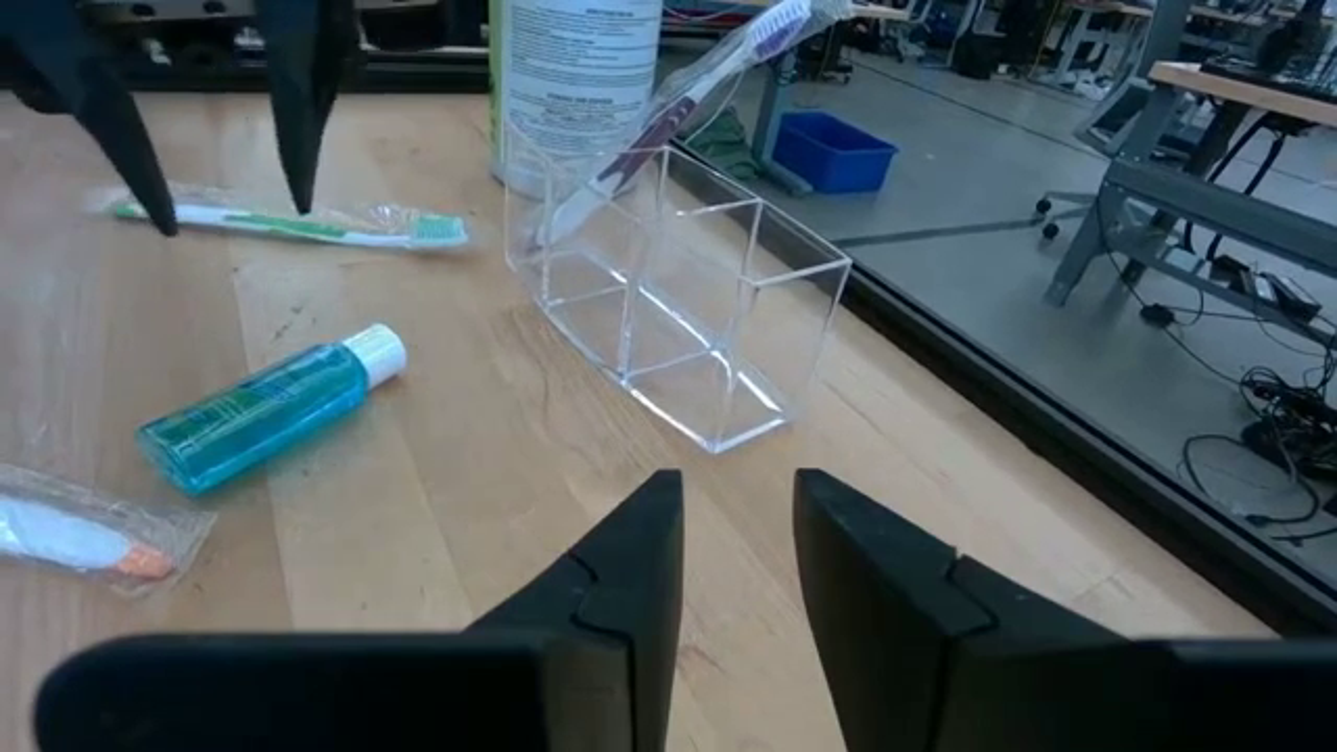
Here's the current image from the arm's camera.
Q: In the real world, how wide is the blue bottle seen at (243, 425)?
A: 2.8 cm, roughly.
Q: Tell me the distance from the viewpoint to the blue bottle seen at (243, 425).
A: 22.8 cm or so.
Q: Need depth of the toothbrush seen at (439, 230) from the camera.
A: The toothbrush seen at (439, 230) sits about 37.4 cm away.
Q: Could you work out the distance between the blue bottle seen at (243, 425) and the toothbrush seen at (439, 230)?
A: That's roughly 17.7 cm.
